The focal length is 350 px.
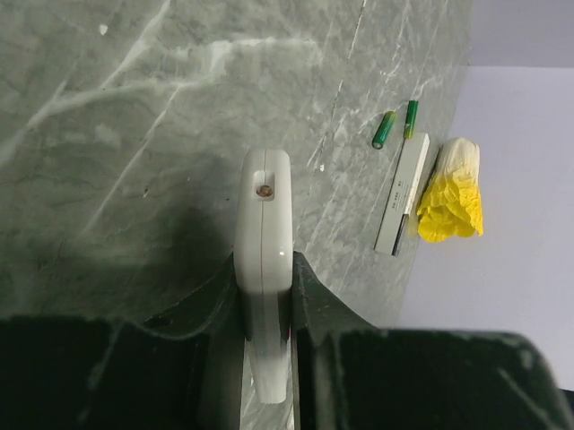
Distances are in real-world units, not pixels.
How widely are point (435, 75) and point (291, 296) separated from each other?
0.507m

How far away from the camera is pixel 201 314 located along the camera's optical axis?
8.1 cm

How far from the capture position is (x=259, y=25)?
0.500ft

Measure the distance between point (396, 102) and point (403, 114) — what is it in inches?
1.44

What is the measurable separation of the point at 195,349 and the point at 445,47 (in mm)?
595

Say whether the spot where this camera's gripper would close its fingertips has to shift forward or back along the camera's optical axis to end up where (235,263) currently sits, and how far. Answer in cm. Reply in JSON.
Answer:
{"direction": "back", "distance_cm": 4.6}

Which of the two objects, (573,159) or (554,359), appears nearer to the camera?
(554,359)

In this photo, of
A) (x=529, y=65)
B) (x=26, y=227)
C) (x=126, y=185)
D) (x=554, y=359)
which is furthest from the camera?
(x=529, y=65)

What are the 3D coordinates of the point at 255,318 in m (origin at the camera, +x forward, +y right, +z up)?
(0.112, -0.010, -0.032)

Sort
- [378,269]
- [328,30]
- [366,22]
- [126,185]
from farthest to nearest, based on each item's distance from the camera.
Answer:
[378,269] → [366,22] → [328,30] → [126,185]

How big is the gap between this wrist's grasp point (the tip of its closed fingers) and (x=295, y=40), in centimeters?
11.3

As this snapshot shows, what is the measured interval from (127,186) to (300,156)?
116mm

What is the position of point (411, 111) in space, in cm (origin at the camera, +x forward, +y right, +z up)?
(40.5, 14.5, 12.3)

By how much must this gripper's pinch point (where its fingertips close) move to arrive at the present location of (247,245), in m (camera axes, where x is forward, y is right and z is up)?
(-0.048, -0.005, 0.009)

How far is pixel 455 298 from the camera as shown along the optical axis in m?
0.740

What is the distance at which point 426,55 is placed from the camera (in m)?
0.428

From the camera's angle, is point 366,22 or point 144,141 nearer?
point 144,141

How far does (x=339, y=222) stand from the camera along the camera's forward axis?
29.7 cm

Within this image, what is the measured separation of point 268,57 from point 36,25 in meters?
0.099

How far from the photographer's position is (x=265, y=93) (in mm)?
168

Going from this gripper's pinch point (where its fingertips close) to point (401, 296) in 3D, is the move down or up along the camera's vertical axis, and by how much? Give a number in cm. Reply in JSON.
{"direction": "down", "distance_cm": 14.5}

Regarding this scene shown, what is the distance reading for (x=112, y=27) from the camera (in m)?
0.099

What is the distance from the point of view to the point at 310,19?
187 mm

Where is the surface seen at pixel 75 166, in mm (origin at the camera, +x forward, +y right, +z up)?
(99, -60, 15)

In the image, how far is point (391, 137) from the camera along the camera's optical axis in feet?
1.229

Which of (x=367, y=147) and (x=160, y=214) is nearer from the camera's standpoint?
(x=160, y=214)

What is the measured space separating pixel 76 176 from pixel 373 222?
13.09 inches
